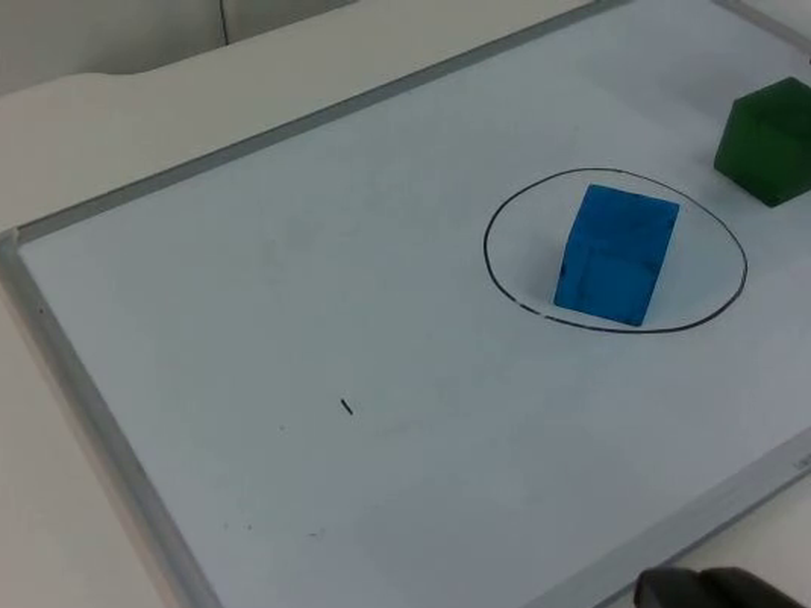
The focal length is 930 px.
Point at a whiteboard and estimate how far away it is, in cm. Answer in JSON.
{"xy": [394, 473], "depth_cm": 45.6}
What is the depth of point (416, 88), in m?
0.67
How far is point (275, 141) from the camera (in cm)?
64.1
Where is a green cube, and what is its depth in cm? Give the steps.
Location: (766, 147)
Opposite edges: (762, 90), (762, 200)
Apparent span = 200 - 90 = 110 px
Physical span ≈ 6.7 cm
Distance = focal length * physical span / apparent span = 930 * 6.7 / 110 = 56.6 cm
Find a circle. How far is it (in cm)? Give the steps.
Location: (705, 272)
Opposite edges: (491, 220), (743, 287)
Apparent span = sqrt((743 - 491)^2 + (287 - 220)^2) = 261 px
Physical span ≈ 14.8 cm
Distance = focal length * physical span / apparent span = 930 * 14.8 / 261 = 52.7 cm
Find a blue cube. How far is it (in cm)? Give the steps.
Location: (620, 235)
Opposite edges: (596, 314), (633, 193)
Apparent span = sqrt((633 - 596)^2 + (314 - 193)^2) = 127 px
Physical span ≈ 6.7 cm
Distance = focal length * physical span / apparent span = 930 * 6.7 / 127 = 49.1 cm
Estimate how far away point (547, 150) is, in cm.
61.7
